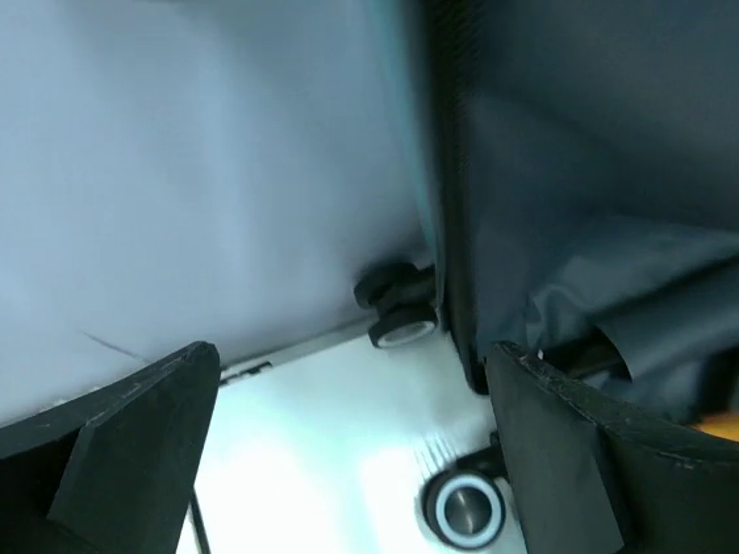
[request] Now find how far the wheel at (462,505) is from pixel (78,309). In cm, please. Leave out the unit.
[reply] 30
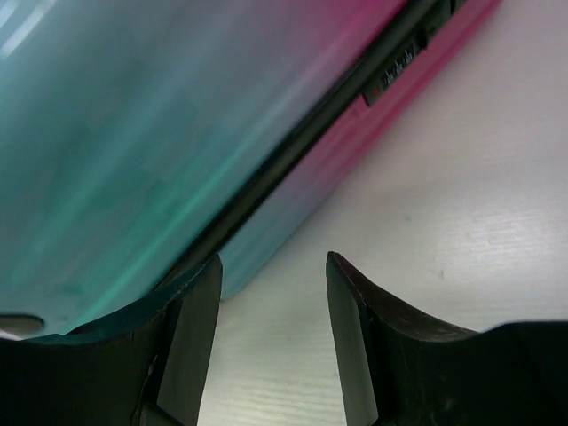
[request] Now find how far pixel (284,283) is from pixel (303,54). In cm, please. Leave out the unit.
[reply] 18
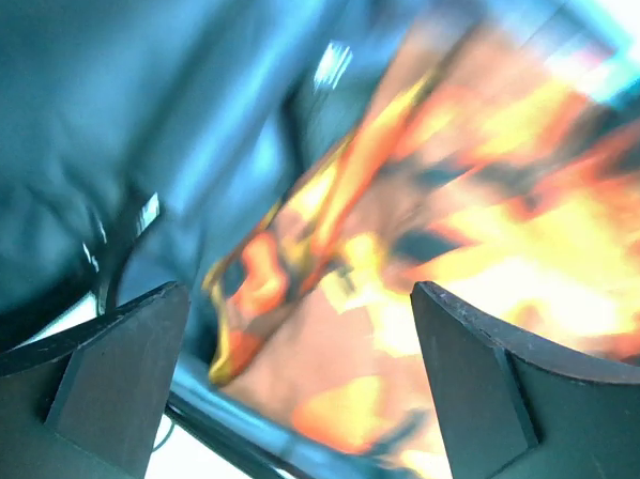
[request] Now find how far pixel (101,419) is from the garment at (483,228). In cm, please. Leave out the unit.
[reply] 22
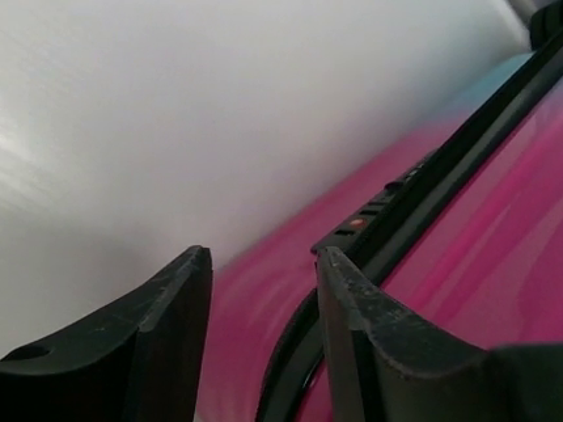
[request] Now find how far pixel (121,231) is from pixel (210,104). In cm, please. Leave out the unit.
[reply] 8
